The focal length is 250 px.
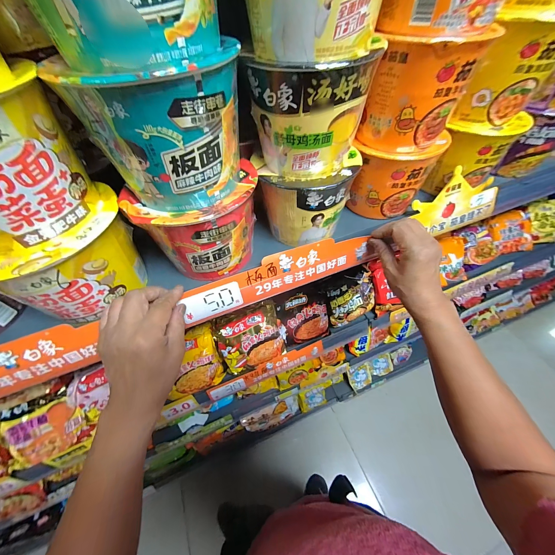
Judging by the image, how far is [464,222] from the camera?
425mm

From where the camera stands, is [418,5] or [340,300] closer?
[418,5]

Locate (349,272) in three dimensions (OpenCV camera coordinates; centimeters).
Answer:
(18.1, -1.3, 62.1)

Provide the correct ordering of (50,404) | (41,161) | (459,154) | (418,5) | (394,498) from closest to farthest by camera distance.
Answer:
(41,161)
(418,5)
(459,154)
(50,404)
(394,498)

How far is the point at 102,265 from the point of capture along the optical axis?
0.819 ft

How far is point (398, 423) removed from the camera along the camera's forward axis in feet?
4.133

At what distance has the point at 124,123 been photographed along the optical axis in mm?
173

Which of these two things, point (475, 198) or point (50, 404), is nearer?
point (475, 198)

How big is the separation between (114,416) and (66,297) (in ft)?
0.414

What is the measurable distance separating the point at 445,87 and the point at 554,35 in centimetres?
13.2

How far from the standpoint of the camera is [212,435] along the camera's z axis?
3.372ft

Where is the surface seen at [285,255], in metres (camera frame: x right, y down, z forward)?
(0.010, -0.029, 0.327)

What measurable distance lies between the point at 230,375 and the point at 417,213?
20.02 inches

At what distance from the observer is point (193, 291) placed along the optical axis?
307 mm

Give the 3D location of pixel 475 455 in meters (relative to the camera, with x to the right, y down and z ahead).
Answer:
(0.236, 0.212, 0.295)

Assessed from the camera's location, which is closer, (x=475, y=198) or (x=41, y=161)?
(x=41, y=161)

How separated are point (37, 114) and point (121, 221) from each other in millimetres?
104

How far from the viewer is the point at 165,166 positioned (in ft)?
0.661

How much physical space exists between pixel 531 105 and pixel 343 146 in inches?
13.92

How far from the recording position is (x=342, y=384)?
1.276m

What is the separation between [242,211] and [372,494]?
59.85 inches

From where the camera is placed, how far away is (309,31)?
0.579 feet

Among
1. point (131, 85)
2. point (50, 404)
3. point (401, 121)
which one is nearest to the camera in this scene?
point (131, 85)
